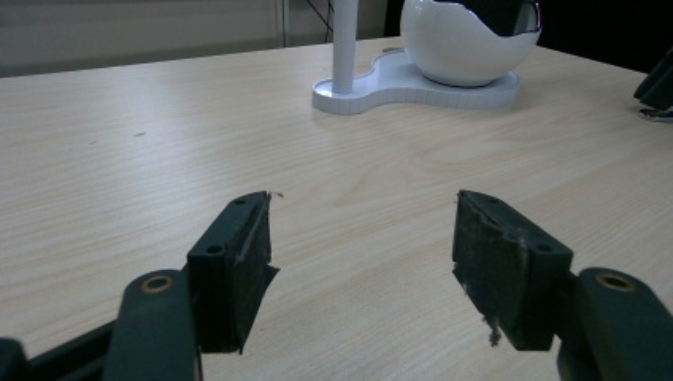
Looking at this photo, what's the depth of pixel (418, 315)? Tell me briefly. About 15.2 cm from the camera.
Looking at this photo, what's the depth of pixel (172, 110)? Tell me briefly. About 31.5 cm from the camera.
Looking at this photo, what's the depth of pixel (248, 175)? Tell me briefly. About 23.3 cm from the camera.
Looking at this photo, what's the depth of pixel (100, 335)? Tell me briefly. About 6.1 cm from the camera.
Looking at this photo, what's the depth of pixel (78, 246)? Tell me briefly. About 17.4 cm from the camera.
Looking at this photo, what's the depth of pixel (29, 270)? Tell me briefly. About 16.1 cm from the camera.
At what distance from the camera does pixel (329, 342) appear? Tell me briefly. About 14.0 cm from the camera.
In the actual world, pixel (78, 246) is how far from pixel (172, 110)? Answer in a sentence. The distance is about 17.6 cm.
